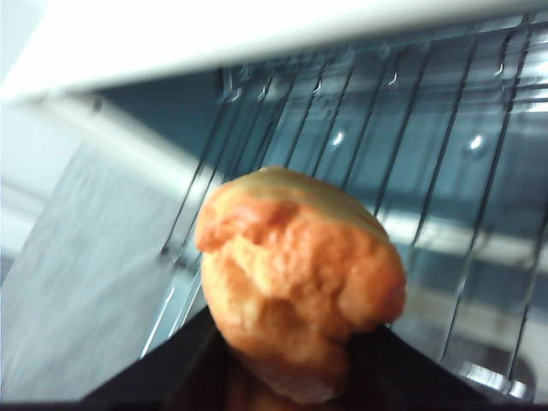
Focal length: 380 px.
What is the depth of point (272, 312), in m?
0.079
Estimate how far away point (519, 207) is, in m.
0.206
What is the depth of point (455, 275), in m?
0.226
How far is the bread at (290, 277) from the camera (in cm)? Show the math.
Physical size: about 4.6 cm
Edges: (201, 210), (363, 331)
Size in the image = sqrt((363 - 201)^2 + (331 - 210)^2) = 202 px
Depth = focal length * physical size / size in the image = 380 * 4.6 / 202 = 8.7 cm
